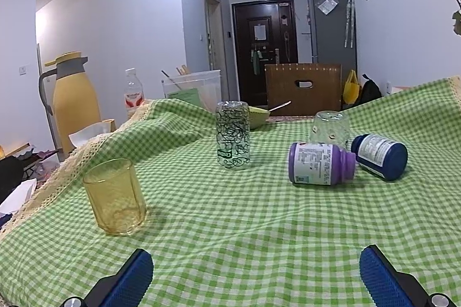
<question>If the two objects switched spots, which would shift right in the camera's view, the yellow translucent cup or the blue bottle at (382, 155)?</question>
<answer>the yellow translucent cup</answer>
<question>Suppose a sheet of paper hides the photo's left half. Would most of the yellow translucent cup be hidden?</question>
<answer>yes</answer>
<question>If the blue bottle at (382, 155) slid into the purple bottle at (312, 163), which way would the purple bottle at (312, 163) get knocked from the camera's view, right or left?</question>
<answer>left</answer>
